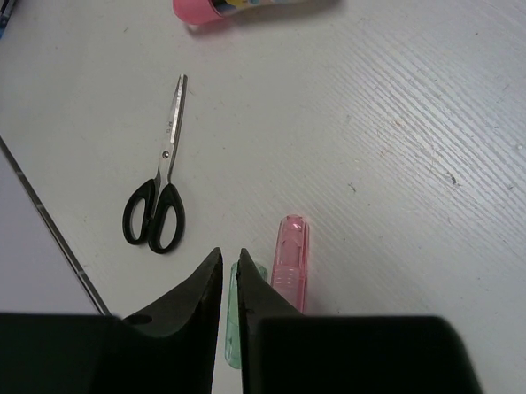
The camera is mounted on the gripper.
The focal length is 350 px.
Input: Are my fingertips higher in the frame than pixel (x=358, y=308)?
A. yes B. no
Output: A. yes
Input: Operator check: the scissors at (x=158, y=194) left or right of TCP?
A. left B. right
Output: A. left
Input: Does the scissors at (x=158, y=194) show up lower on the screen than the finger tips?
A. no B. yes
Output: A. no
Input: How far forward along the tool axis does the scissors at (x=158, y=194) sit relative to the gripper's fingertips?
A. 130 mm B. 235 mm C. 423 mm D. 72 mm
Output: A. 130 mm
